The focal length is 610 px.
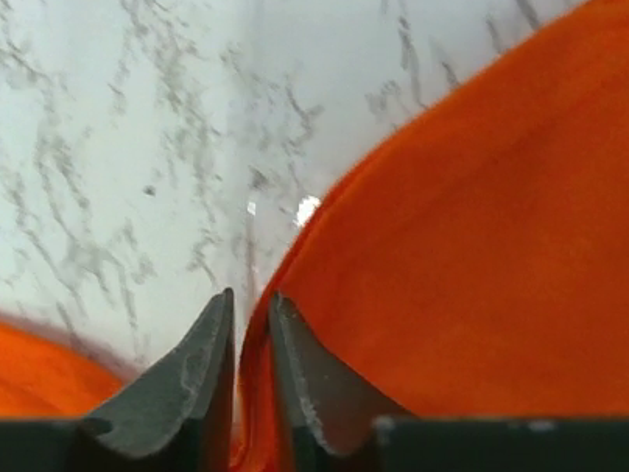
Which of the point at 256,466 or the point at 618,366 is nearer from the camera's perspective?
the point at 618,366

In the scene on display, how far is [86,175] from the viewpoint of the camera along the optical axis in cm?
19.2

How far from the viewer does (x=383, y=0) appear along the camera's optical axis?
15.4 centimetres

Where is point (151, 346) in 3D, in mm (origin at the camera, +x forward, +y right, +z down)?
(196, -53, 36)

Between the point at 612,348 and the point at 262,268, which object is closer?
the point at 612,348

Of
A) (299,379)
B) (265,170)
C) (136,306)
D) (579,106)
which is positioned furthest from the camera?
(136,306)

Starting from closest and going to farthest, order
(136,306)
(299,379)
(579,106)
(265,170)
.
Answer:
(299,379) < (579,106) < (265,170) < (136,306)

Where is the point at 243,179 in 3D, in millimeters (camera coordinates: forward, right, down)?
(175, -21, -16)

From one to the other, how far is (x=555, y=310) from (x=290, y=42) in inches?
3.74

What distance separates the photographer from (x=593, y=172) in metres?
0.14

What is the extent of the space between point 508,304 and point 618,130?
0.05 m

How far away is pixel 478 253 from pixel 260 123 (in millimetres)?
68

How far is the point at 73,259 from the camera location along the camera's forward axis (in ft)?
0.66

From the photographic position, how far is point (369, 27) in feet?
0.51

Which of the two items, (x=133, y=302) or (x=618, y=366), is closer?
(x=618, y=366)

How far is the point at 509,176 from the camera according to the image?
147 millimetres

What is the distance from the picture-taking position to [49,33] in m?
0.19

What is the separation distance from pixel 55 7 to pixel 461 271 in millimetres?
147

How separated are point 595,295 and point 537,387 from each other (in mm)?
26

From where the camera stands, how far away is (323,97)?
164 millimetres

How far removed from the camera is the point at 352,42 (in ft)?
0.52

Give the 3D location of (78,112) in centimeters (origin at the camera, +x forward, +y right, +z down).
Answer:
(18.9, -7.6, -4.0)

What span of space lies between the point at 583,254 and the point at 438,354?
0.138 ft
